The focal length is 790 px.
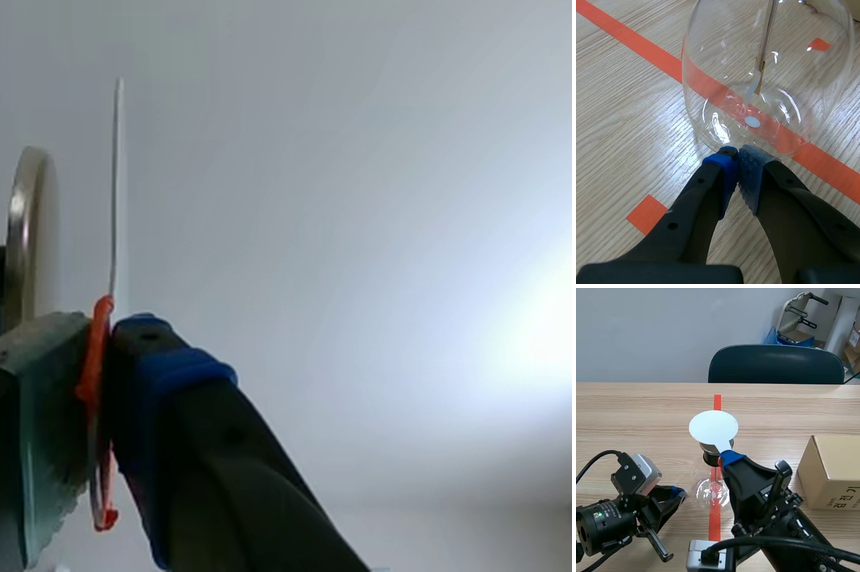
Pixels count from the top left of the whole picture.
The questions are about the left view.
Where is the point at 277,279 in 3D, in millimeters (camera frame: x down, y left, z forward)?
(-14, 24, 1671)

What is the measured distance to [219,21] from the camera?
1130mm

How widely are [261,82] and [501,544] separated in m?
2.220

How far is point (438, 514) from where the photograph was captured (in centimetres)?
291.8

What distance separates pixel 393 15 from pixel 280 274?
63.6 centimetres

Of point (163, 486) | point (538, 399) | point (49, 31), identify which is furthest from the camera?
point (538, 399)

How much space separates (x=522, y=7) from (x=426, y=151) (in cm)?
29.2

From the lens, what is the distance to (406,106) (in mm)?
1311

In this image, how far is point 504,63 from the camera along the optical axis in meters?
1.260

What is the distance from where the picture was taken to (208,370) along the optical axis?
0.105 metres

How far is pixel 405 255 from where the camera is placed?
163.9 cm

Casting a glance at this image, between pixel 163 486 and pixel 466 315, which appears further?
pixel 466 315

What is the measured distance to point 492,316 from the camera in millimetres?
1856

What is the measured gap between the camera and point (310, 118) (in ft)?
4.293

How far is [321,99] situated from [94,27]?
374 mm

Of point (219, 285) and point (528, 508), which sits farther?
point (528, 508)

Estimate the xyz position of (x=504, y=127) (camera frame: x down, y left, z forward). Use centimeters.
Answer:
(-26.2, -35.6, 136.9)
